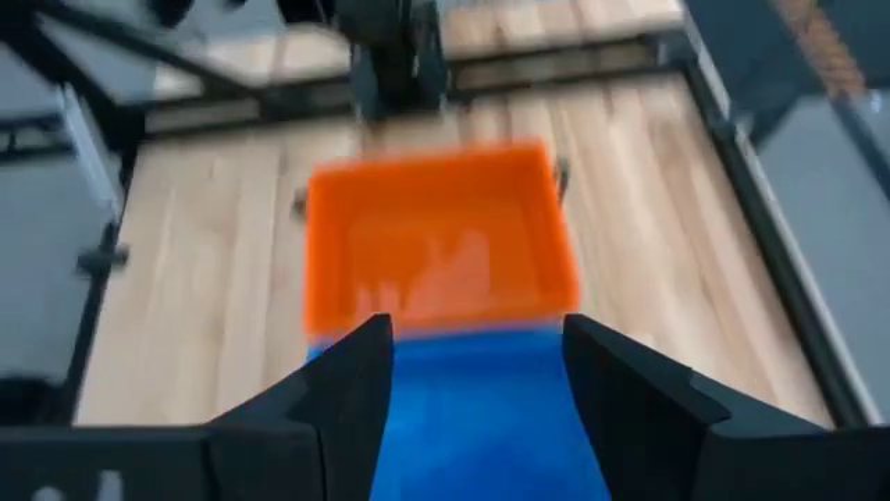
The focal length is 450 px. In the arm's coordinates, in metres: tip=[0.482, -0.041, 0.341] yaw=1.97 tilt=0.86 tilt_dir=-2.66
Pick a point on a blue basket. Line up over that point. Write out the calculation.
Blue basket: at (459, 419)
Going straight down, the gripper lands at: (487, 431)
Gap right in the image ≈ -0.018 m
Gap up in the image ≈ 0.007 m
Image right, in the arm's axes = (cos(yaw), sin(yaw)) = (cos(1.97), sin(1.97)) = (-0.389, 0.921)
Image up, in the arm's axes = (-sin(yaw), cos(yaw)) = (-0.921, -0.389)
Move = gap right × image right + gap up × image up = -0.018 × (-0.389, 0.921) + 0.007 × (-0.921, -0.389) = (0.001, -0.019) m
New position = tip + move = (0.482, -0.041) + (0.001, -0.019) = (0.483, -0.060) m
Length of the move = √(0.001² + (-0.019)²) = 0.019 m
Lined up before moving (within 0.02 m)? 0.019 < 0.02, so yes
